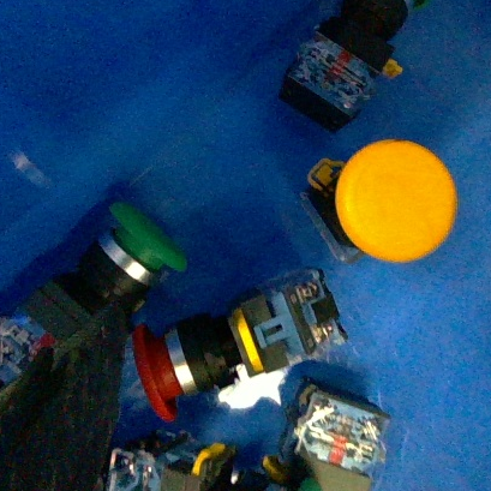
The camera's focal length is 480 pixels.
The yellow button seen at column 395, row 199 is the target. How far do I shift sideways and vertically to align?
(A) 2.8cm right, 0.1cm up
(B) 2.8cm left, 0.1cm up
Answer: (A) 2.8cm right, 0.1cm up
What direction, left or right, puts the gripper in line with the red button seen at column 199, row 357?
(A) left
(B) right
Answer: (A) left
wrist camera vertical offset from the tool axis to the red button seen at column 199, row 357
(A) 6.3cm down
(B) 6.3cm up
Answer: (A) 6.3cm down
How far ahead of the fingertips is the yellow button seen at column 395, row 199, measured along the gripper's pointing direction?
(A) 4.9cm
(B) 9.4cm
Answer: (A) 4.9cm
